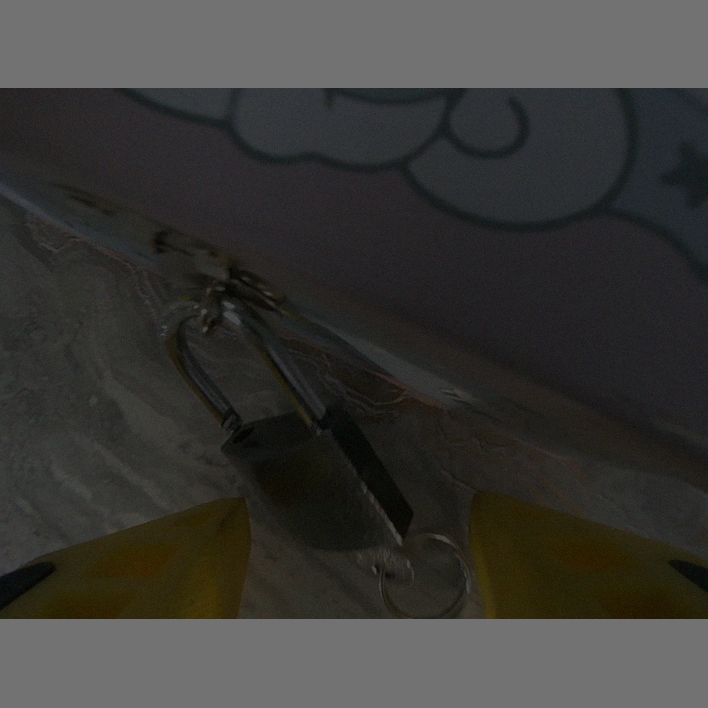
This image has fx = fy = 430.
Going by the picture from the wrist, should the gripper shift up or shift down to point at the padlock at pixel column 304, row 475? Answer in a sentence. Go up.
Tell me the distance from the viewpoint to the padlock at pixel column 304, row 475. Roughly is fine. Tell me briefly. Roughly 0.09 meters.
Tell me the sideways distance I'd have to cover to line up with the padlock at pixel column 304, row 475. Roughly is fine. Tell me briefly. Close to 0.01 meters to the left.
